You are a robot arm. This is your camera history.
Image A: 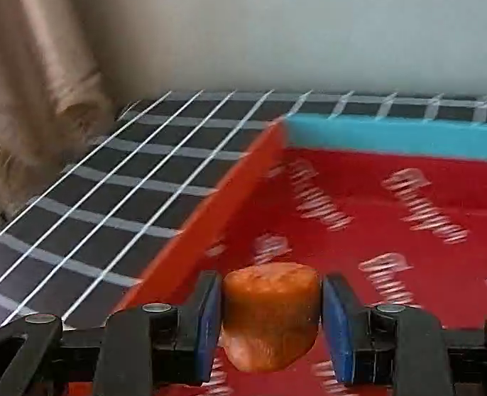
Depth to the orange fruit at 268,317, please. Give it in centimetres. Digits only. 13.2
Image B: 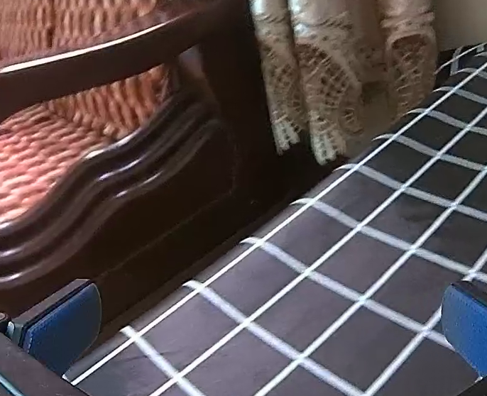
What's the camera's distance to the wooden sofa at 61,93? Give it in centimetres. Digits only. 53.7
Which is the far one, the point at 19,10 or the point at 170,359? point at 19,10
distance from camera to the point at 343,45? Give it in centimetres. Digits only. 56.8
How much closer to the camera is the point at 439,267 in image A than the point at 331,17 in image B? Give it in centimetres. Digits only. 29.0
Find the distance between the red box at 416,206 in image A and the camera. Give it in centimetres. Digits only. 30.1
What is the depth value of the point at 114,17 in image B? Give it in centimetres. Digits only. 80.1
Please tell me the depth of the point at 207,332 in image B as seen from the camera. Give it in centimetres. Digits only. 26.9
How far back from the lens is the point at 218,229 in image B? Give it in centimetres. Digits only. 74.4
